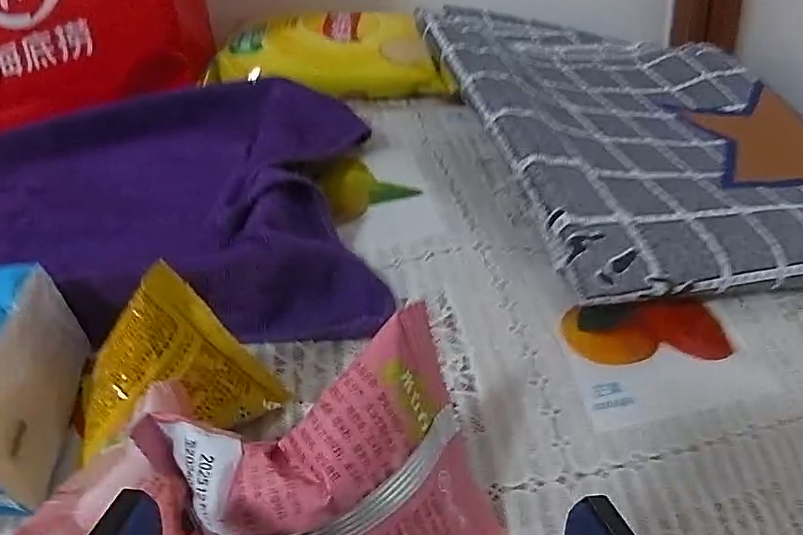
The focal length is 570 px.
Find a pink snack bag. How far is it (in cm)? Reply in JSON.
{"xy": [369, 494], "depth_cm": 13.2}
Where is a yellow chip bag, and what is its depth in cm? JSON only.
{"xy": [374, 55], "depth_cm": 37.6}
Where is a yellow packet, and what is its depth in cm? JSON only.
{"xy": [167, 336], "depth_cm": 16.7}
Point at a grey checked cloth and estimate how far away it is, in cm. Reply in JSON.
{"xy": [631, 197], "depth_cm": 24.3}
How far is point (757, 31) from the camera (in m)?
0.37
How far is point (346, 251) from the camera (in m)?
0.24
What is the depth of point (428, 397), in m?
0.14
